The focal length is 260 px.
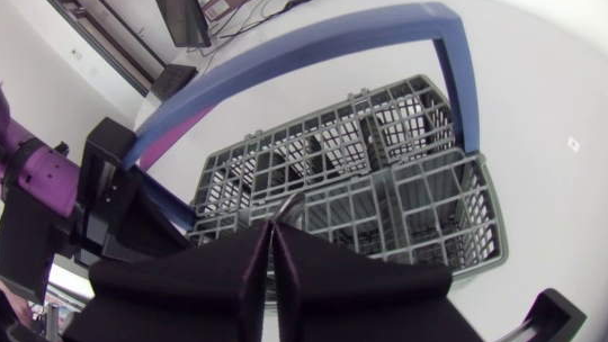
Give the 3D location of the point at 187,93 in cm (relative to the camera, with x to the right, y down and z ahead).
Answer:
(-4.8, -3.2, 9.5)

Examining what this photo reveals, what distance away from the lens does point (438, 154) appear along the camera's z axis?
5.05 inches

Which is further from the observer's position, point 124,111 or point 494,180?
point 124,111

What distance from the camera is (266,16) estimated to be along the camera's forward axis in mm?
822

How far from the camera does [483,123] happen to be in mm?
251

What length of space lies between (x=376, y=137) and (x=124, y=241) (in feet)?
0.552

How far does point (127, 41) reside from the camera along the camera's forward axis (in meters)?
3.132

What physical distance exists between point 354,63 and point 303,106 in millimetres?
123

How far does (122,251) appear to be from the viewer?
117 millimetres

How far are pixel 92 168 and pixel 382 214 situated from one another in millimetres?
151

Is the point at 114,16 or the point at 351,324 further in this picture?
the point at 114,16

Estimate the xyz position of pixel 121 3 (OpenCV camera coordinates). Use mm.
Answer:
(-2882, -2719, 2675)

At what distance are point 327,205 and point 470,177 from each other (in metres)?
0.084

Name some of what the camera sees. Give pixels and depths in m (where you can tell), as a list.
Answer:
- utensil [287,205]
- cutlery basket [419,199]: 0.138 m

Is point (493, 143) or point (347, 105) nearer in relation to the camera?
point (347, 105)

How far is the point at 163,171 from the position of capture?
0.530 meters

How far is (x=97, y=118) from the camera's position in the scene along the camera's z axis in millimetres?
1939

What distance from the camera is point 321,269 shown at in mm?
52
